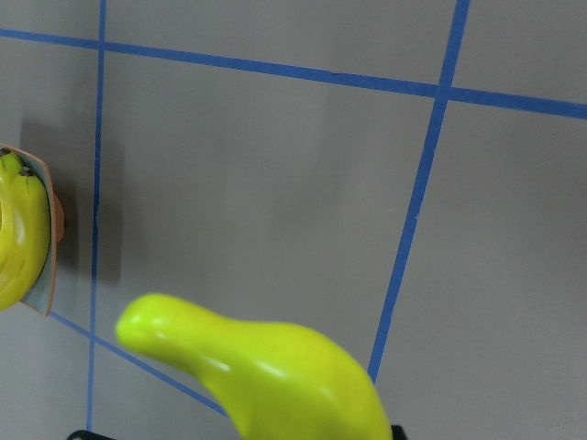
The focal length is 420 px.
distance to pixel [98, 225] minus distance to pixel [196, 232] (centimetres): 8.0
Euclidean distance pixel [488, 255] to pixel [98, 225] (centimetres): 47.4
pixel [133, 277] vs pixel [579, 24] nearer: pixel [579, 24]
